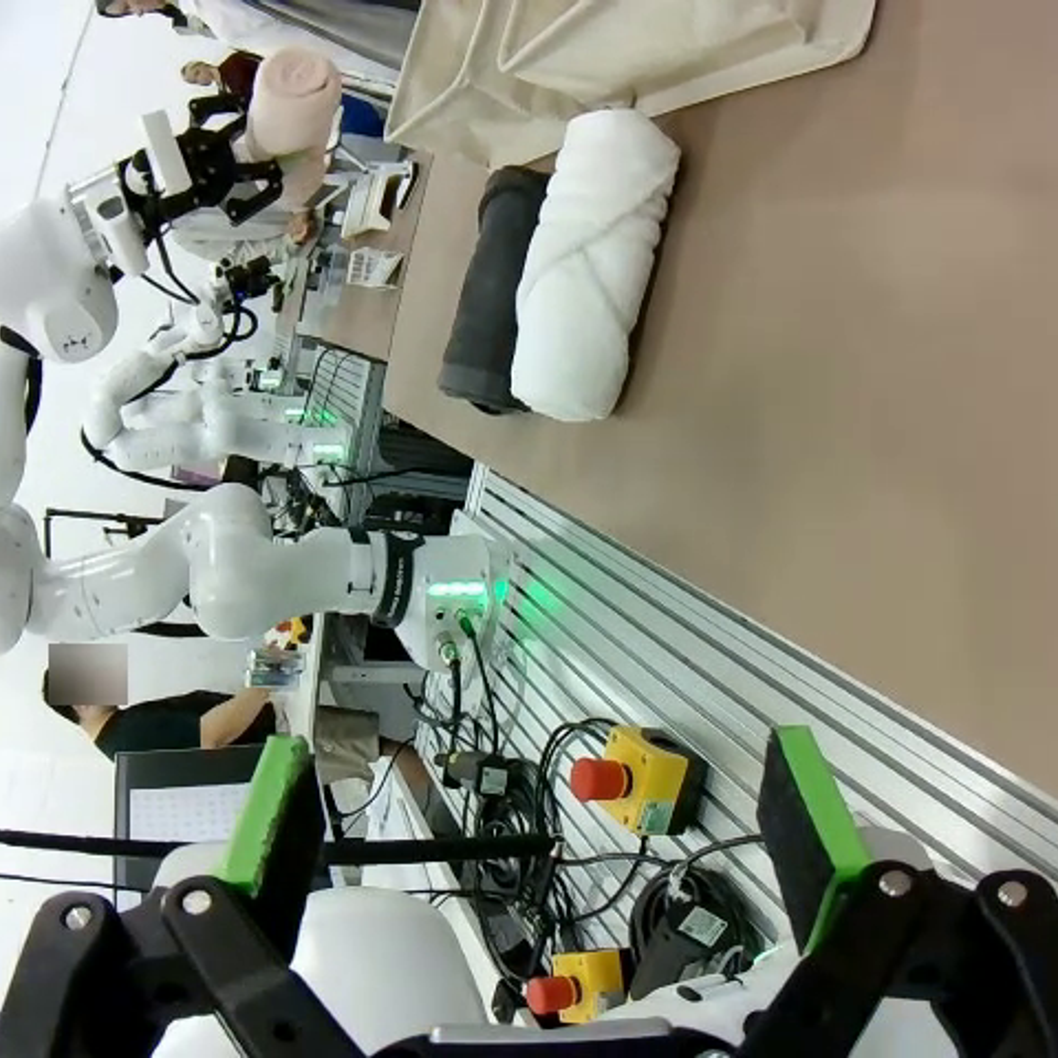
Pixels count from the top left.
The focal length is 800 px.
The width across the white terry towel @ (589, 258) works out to 8 centimetres.
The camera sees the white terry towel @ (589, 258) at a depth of 51 centimetres.
